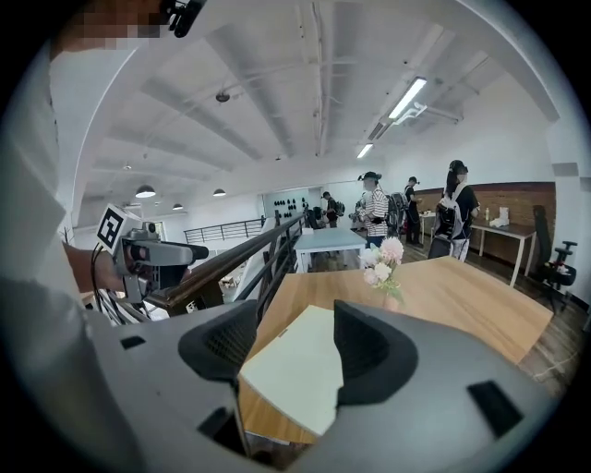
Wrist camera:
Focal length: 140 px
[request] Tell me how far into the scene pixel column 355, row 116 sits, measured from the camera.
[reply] It's about 9.3 ft away.
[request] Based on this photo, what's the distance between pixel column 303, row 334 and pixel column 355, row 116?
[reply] About 14.6 ft apart.
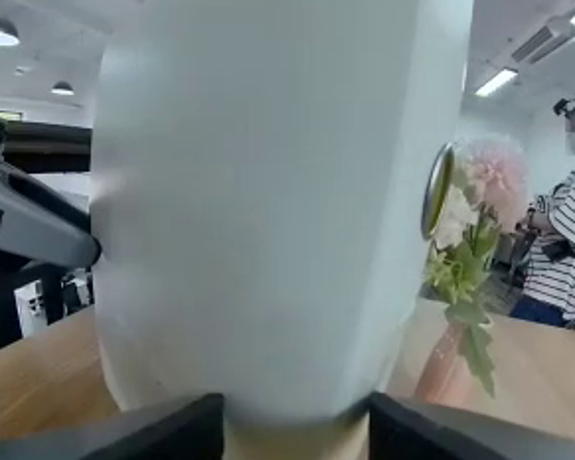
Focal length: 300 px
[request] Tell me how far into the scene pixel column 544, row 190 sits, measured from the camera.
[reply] It's about 13.3 ft away.
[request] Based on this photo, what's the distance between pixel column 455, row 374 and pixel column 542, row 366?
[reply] About 1.1 ft apart.
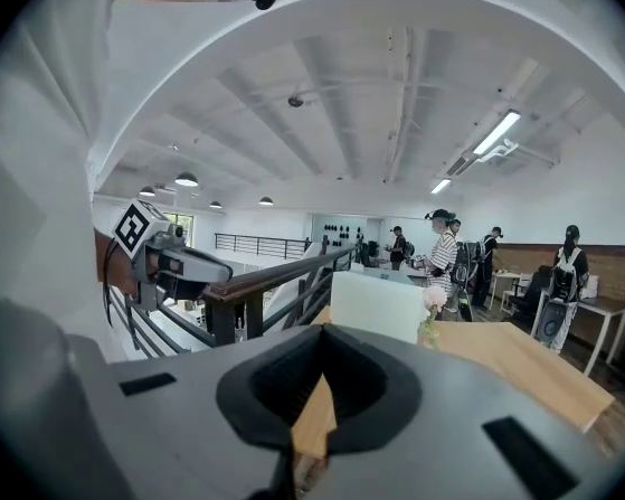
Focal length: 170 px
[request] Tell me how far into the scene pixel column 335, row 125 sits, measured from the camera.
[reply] It's about 10.1 ft away.
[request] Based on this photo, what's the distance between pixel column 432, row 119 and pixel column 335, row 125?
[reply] About 6.3 ft apart.
